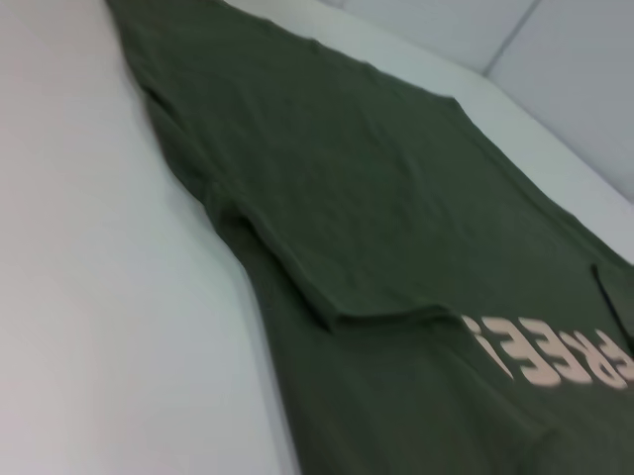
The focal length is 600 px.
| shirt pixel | [396, 228] |
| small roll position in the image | no small roll visible |
